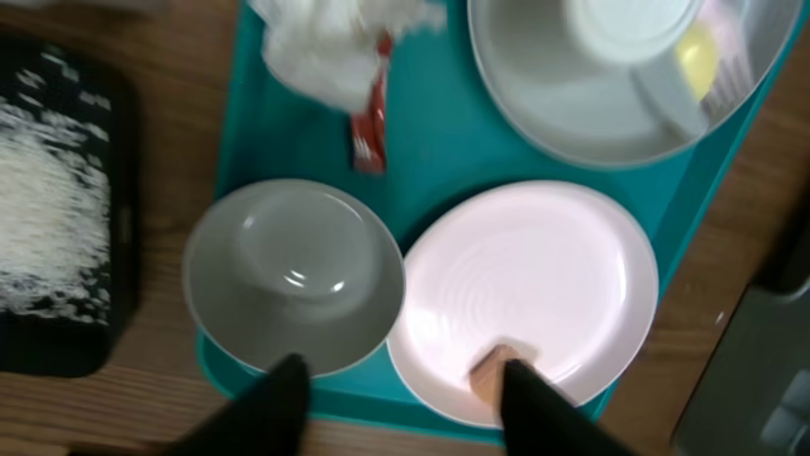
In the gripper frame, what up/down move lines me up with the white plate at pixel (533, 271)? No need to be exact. Go 8 cm down.
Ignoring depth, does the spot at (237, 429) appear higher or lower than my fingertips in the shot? In the shot, the spot at (237, 429) appears lower than the fingertips.
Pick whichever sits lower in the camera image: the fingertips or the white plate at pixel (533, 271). In the camera image, the fingertips appear lower than the white plate at pixel (533, 271).
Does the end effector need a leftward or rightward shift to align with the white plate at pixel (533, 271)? It's right for the white plate at pixel (533, 271).
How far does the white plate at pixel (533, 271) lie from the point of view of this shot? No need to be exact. Roughly 29 cm.
